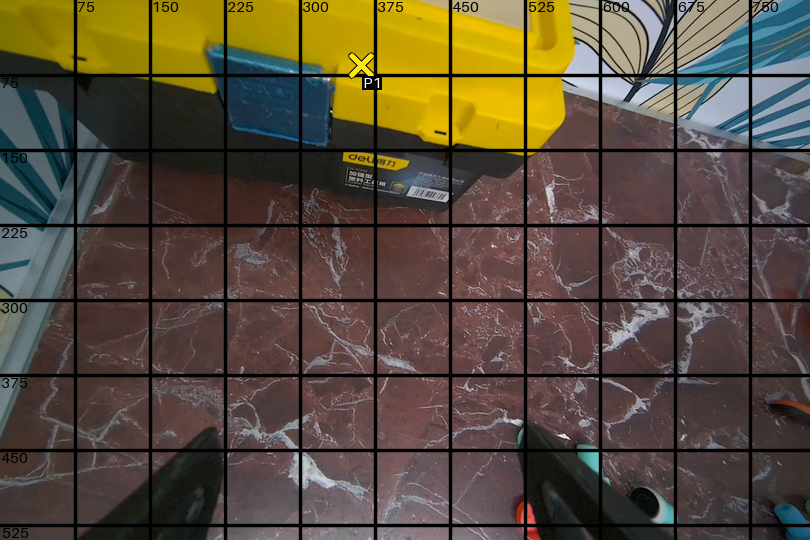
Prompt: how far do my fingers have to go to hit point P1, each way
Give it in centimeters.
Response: 0.6 cm to the left, then 10.4 cm up, then 13.5 cm forward

